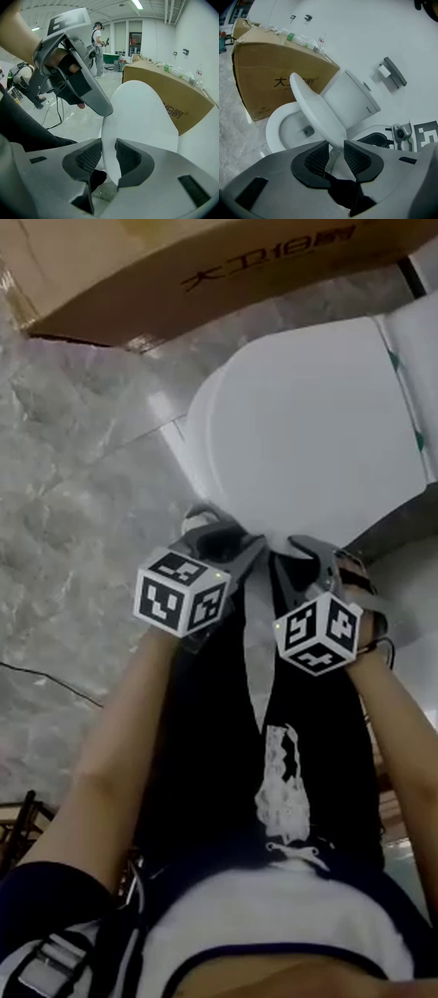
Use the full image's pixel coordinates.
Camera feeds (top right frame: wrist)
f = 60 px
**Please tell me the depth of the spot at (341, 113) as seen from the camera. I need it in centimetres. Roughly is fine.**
Approx. 48 centimetres.

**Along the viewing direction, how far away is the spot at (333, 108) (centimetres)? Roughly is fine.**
Approx. 51 centimetres.

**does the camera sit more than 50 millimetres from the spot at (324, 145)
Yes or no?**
Yes.

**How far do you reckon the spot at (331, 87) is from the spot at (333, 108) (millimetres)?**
Approx. 158 millimetres.

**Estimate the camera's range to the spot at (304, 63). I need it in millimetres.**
Approx. 357 millimetres.

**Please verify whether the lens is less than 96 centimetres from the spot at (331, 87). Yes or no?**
Yes.

